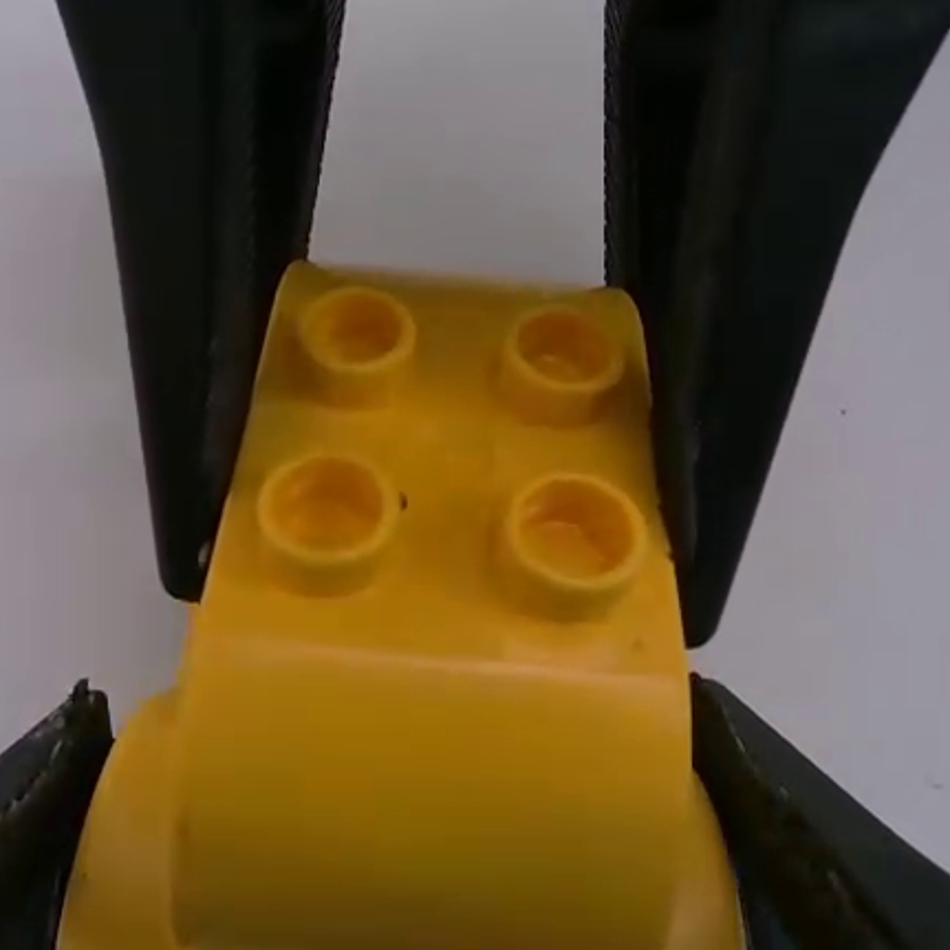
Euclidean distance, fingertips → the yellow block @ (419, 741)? 4.0 centimetres
